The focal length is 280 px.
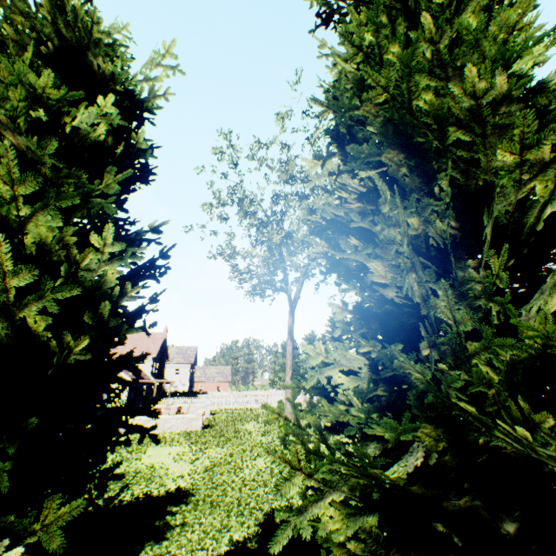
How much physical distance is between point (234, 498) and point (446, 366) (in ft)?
28.6

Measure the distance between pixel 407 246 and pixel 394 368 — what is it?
1.14 metres

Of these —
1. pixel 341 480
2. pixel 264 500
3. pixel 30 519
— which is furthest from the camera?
pixel 264 500

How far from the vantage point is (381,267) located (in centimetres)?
286

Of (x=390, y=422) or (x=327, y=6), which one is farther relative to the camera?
(x=327, y=6)

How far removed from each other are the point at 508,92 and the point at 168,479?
12.7 m

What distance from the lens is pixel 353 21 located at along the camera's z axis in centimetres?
429

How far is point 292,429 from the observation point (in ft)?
10.9

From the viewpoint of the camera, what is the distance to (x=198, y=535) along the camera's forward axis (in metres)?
6.77

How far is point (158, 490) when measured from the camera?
28.9ft

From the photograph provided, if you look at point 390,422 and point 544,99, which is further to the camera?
point 544,99

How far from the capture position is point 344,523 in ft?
7.61

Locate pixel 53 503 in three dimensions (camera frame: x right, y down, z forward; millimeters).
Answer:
(-1381, 1386, 1709)

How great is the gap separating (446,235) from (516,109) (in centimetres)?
162

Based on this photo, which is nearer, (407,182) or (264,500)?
(407,182)

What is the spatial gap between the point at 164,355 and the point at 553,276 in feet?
174

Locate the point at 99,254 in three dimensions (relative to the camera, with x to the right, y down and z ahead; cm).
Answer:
(-150, -20, 234)

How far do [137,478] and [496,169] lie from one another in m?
12.7

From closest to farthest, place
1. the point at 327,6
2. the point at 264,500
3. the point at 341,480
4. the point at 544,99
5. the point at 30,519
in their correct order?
the point at 30,519 < the point at 341,480 < the point at 544,99 < the point at 327,6 < the point at 264,500

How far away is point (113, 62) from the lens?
377 centimetres

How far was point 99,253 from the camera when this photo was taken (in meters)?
2.34

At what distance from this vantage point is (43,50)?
2.89m

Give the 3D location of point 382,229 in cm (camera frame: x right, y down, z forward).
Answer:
(100, -46, 265)
